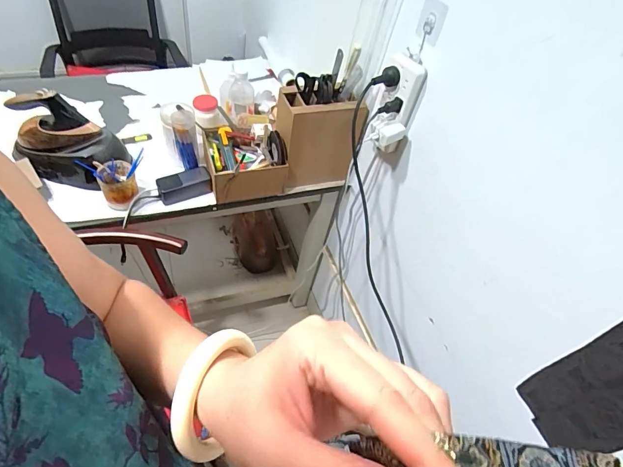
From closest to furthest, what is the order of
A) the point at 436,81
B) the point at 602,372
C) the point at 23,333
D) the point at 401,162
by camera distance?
1. the point at 23,333
2. the point at 602,372
3. the point at 436,81
4. the point at 401,162

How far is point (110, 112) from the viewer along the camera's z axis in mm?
1081

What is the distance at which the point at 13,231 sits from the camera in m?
0.181

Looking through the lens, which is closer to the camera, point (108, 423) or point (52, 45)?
point (108, 423)

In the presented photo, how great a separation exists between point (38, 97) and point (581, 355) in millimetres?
1101

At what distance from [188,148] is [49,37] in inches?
44.13

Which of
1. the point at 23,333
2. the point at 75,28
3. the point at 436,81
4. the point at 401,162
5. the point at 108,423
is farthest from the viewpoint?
the point at 75,28

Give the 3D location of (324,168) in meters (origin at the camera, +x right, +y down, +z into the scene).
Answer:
(0.028, -0.166, 0.970)

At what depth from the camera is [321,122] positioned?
0.868 metres

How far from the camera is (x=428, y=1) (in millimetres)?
660

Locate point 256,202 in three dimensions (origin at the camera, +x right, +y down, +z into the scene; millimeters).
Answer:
(-146, -80, 968)

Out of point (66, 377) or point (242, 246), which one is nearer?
point (66, 377)

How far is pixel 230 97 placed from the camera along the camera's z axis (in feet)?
3.178

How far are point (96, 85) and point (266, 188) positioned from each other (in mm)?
700

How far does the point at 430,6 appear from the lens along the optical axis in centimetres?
65.9

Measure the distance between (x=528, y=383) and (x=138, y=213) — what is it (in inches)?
33.40

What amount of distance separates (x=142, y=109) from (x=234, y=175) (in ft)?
1.482

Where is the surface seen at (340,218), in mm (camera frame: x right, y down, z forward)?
(76, -41, 1072)

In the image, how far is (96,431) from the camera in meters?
0.184

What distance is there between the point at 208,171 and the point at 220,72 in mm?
545

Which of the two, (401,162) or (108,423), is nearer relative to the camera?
(108,423)

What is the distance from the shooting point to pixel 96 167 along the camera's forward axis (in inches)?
31.28

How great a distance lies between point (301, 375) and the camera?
0.171m
